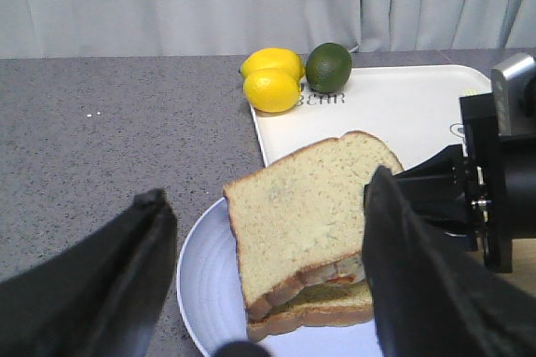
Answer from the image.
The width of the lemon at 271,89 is 74 millimeters.
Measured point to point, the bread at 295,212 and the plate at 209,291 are 94 millimeters apart.
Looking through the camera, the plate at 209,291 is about 363 millimeters away.
